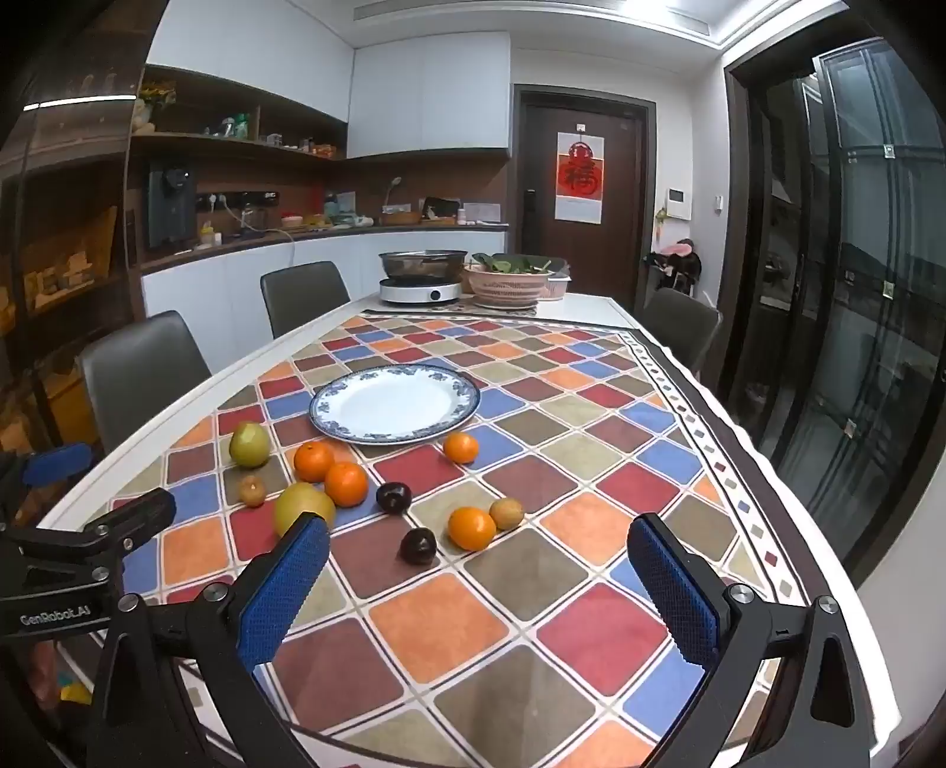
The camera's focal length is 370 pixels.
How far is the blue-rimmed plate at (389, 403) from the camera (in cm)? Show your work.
True size: about 21.1 cm
Opposite edges: (309, 410), (479, 399)
Apparent size = sqrt((479 - 309)^2 + (410 - 399)^2) = 170 px
Distance = focal length * true size / apparent size = 370 * 21.1 / 170 = 45.9 cm
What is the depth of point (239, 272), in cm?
106.4
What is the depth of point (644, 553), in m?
0.09
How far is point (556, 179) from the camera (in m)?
2.10
